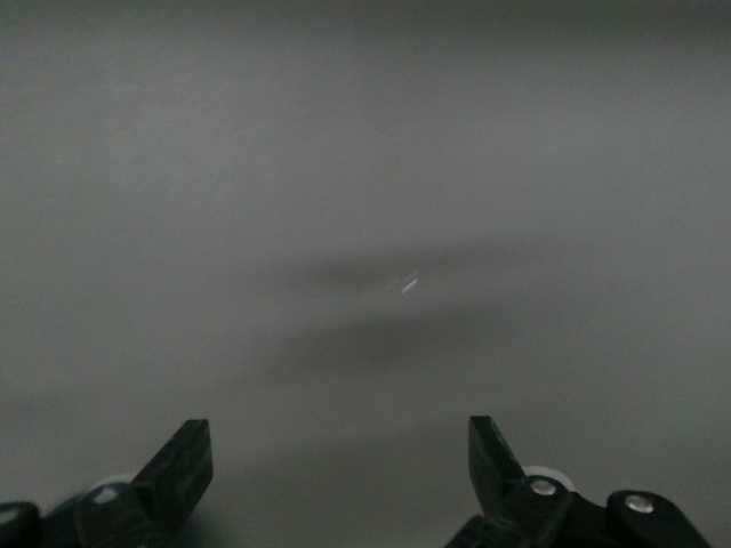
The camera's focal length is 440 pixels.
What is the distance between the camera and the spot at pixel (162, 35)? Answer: 35.9 cm
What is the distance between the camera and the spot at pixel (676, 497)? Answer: 59.1 cm
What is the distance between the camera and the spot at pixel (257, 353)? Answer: 43.4 cm
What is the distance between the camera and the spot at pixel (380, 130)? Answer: 41.0 cm
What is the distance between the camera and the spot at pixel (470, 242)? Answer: 45.2 cm
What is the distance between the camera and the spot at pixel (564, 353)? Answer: 50.5 cm
